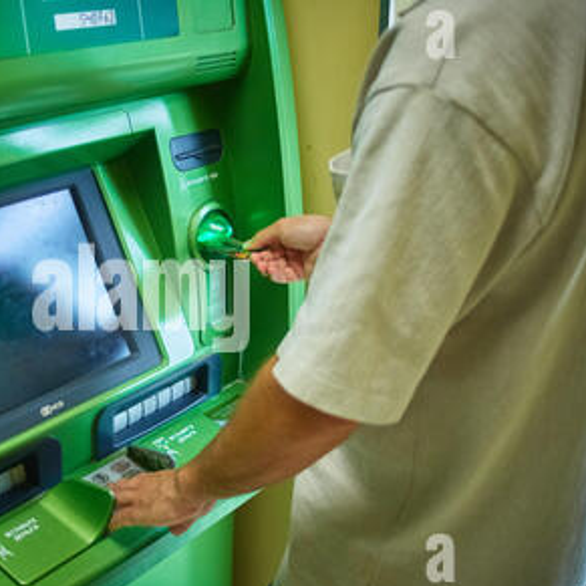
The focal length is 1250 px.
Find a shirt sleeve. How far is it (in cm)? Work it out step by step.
Location: (399, 254)
Edges: (335, 411), (456, 105)
Apparent size = √((456 - 335)² + (411 - 105)²) = 329 px
Physical size ≈ 29.9 cm
Depth = focal length · physical size / apparent size = 1250 · 29.9 / 329 = 113.6 cm
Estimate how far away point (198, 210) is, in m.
1.794
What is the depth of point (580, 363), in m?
1.235
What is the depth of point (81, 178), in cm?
169.8
